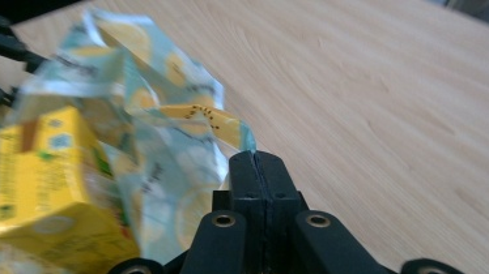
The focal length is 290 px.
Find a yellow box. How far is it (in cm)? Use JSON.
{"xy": [56, 214], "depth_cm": 12.1}
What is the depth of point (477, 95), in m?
0.286
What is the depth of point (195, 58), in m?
0.349
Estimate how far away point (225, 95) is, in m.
0.308
